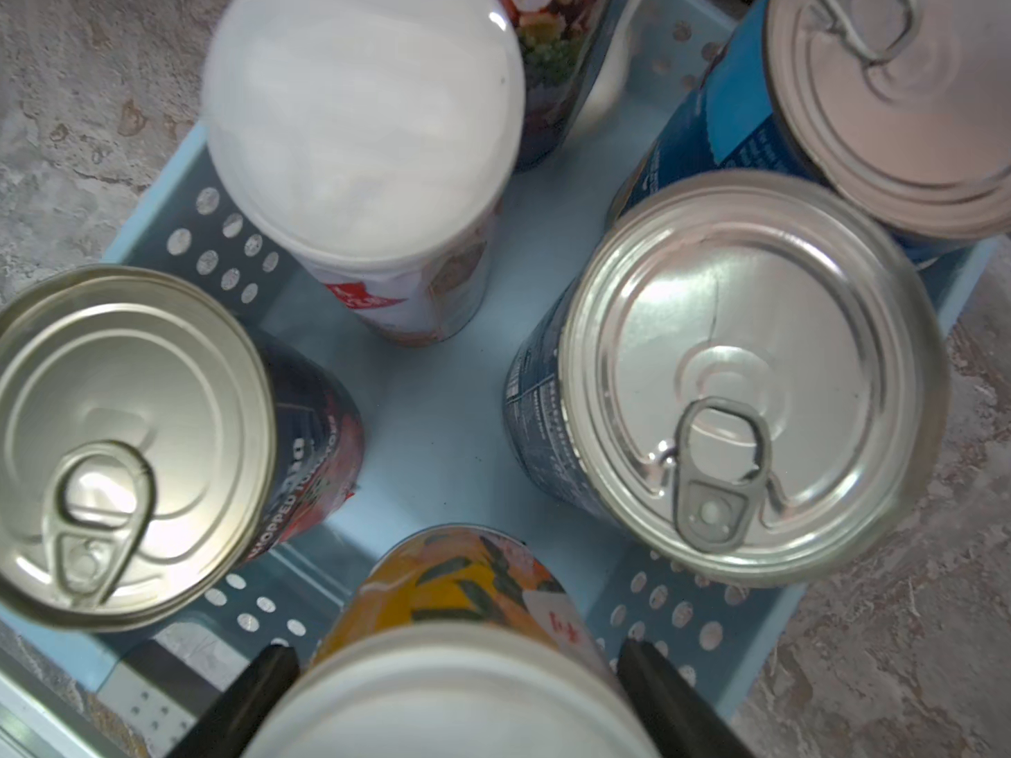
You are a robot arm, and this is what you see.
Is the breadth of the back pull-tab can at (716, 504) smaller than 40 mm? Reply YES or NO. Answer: YES
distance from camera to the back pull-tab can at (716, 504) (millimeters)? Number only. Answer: 97
